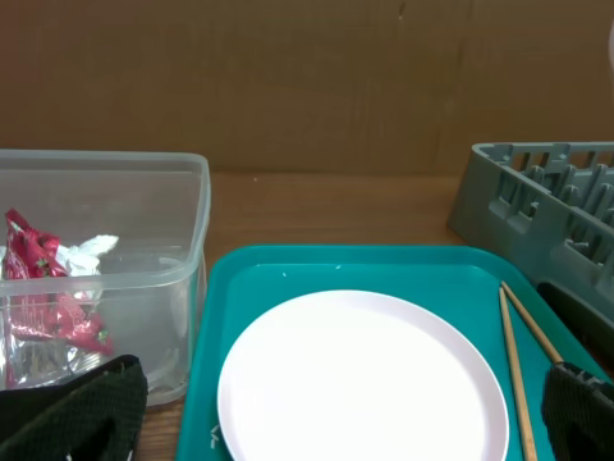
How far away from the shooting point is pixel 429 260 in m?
0.427

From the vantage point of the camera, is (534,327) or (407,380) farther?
(534,327)

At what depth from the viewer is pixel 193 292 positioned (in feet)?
0.823

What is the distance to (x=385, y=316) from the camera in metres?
0.338

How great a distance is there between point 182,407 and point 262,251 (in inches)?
6.55

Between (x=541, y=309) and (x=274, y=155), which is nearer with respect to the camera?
(x=541, y=309)

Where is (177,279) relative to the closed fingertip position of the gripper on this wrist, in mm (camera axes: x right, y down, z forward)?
(-76, -8, 131)

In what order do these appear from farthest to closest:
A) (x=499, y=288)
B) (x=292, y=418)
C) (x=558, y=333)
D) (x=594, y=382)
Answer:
(x=499, y=288)
(x=558, y=333)
(x=292, y=418)
(x=594, y=382)

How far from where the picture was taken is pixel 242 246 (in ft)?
1.463

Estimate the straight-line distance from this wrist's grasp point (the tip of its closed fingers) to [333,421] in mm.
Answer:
189

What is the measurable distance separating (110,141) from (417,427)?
1.686ft

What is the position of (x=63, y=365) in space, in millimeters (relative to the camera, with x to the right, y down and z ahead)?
(-147, 82, 264)

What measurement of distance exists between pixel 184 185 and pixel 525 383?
32.5cm

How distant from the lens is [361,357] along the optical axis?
12.18 inches

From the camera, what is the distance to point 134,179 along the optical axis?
373 mm

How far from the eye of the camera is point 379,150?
0.619 meters

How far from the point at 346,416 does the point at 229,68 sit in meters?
0.442

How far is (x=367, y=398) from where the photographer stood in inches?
10.96

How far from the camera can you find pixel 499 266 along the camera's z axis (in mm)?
413

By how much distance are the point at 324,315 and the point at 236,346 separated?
78mm

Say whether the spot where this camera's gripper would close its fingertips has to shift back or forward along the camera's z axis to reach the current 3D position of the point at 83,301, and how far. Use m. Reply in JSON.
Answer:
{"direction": "forward", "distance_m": 0.132}

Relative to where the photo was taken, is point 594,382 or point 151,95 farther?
point 151,95

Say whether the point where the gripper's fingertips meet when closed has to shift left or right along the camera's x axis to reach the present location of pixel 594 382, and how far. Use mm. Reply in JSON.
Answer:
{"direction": "right", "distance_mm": 47}

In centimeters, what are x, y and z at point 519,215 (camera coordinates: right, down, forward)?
(21.9, -1.5, 40.8)

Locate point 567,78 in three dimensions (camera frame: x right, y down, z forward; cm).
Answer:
(39.5, -23.1, 59.3)

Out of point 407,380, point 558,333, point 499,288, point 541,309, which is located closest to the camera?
point 407,380

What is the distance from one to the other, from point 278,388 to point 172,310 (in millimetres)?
93
